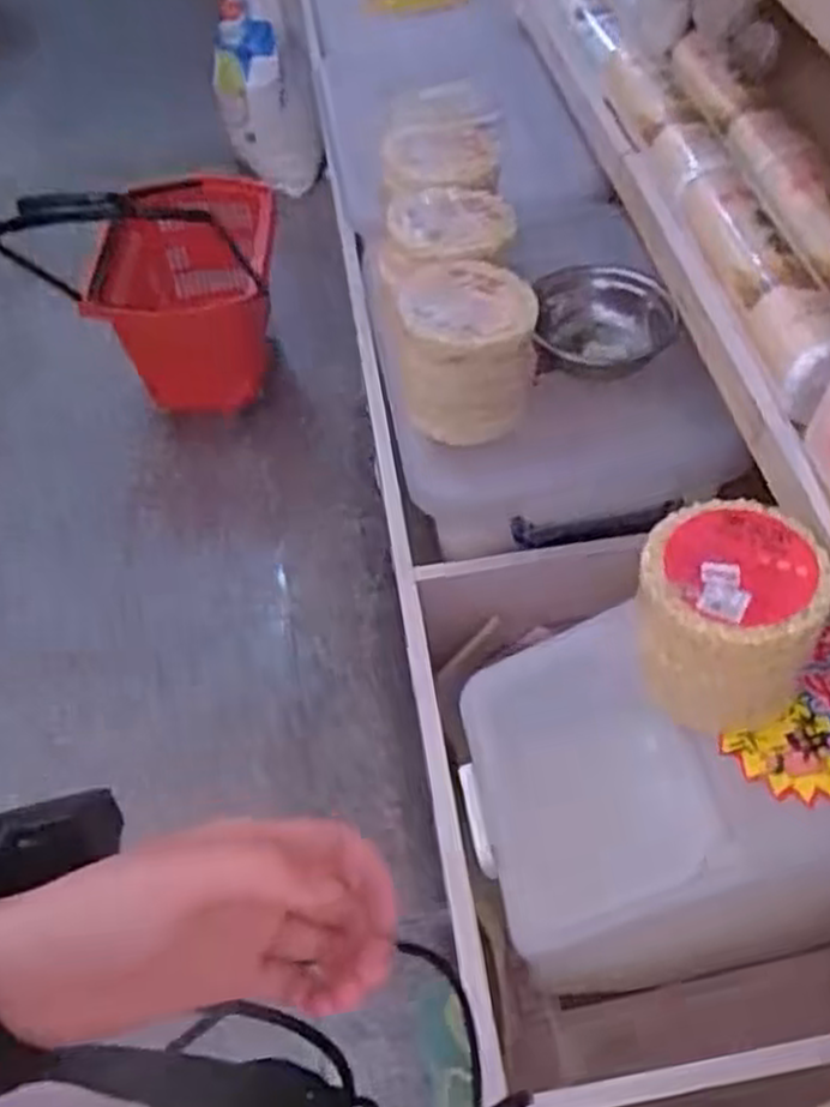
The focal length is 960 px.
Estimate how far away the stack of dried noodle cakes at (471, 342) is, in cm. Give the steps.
Opposite edges: (462, 260), (462, 448)
Real size ≈ 16.3 cm
Apparent size = 448 - 260 = 188 px
Distance = focal length · real size / apparent size = 960 · 16.3 / 188 = 83.2 cm
